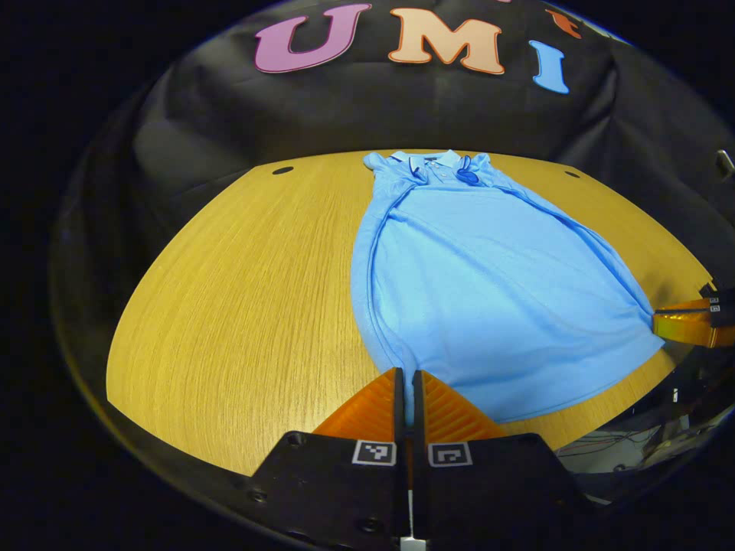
Question: So how far away from us is point (286, 194) in this picture? In centimeters, please. Write numbers in words.
Answer: thirty-nine centimetres

Question: So how far away from us is point (501, 138) in this picture? In centimeters, please. Write numbers in words.
Answer: fifty-five centimetres

Question: So how far away from us is point (479, 140) in this picture? In centimeters, please. Write numbers in words.
Answer: fifty-six centimetres

Question: So how far away from us is point (578, 379) in this picture? In centimeters, please. Write numbers in words.
Answer: eleven centimetres

Question: So how far away from us is point (285, 135) in this picture? In centimeters, please. Write numbers in words.
Answer: fifty-five centimetres

Question: So how far away from us is point (244, 374) in this picture? In centimeters, please. Write numbers in words.
Answer: fifteen centimetres

